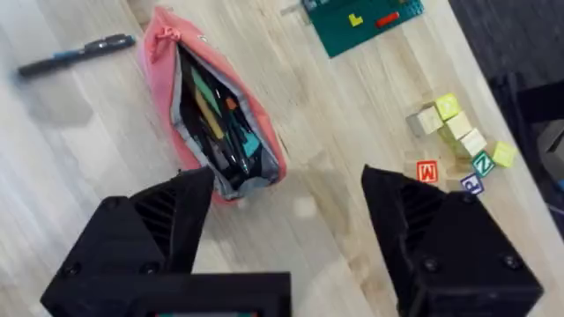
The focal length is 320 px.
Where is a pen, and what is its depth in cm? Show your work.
Location: (116, 42)
Opposite edges: (18, 73), (132, 37)
Size in the image = √((132 - 18)² + (73 - 37)²) = 120 px
Actual size ≈ 13.1 cm
Depth = focal length × actual size / size in the image = 320 × 13.1 / 120 = 34.9 cm
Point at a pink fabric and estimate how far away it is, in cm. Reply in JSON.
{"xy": [169, 29], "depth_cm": 30.8}
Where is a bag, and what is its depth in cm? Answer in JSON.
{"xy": [216, 121], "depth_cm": 37.7}
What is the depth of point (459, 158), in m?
0.461
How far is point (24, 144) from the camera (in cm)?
37.1
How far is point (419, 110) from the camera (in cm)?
45.8
